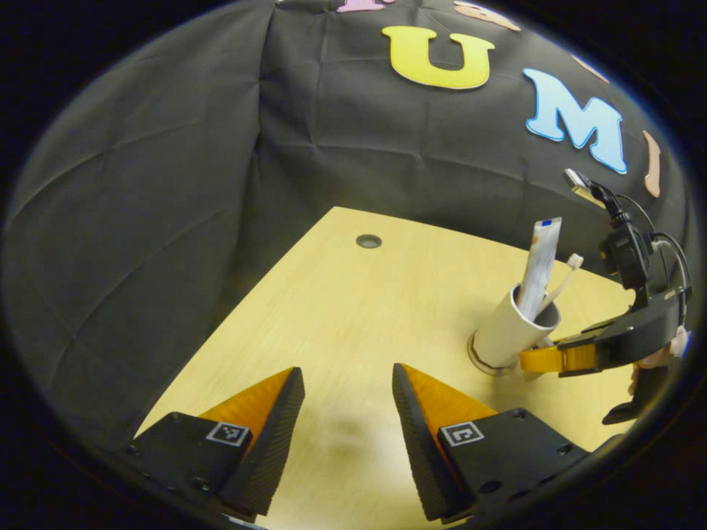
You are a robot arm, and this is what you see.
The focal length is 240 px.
Please tell me the depth of the surface at (367, 288) as seen from the camera. No need to be exact.
39cm.
What's the distance from my viewpoint to the surface at (472, 117)? No need to be exact.
48cm.
Looking at this photo, what's the depth of the surface at (523, 393)? No need to be exact.
22cm.
What depth does the camera see the surface at (376, 126) at? No need to be exact.
59cm.
Which object, the surface at (268, 282) or the surface at (266, 252), has more distance to the camera?
The surface at (266, 252).
How far is the surface at (266, 108) from where the picture was taken? No need to be exact.
63cm.
